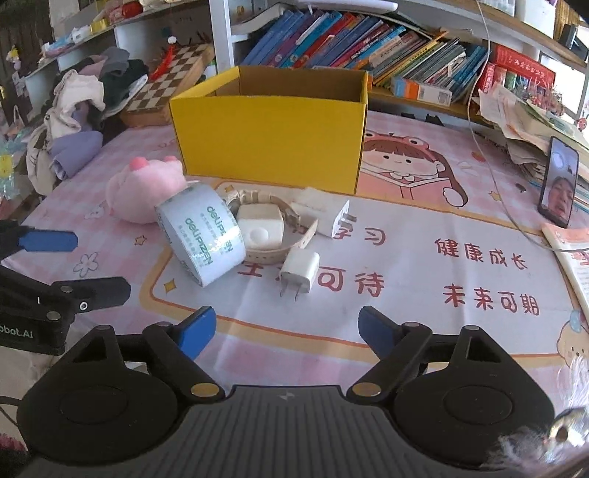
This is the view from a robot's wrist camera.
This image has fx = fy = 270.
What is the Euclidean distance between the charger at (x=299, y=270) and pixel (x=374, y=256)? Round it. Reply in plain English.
In the real scene, the charger at (x=299, y=270) and pixel (x=374, y=256) are separated by 9 centimeters, point to point.

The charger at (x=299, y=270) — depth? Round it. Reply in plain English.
From the look of it, the charger at (x=299, y=270) is 22 centimeters from the camera.

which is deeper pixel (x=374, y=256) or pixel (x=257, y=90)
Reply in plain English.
From the camera's viewpoint, the farther of pixel (x=374, y=256) and pixel (x=257, y=90) is pixel (x=257, y=90).

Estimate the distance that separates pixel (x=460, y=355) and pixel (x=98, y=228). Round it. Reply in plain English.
Going straight from pixel (x=460, y=355) to pixel (x=98, y=228) covers 39 centimeters.

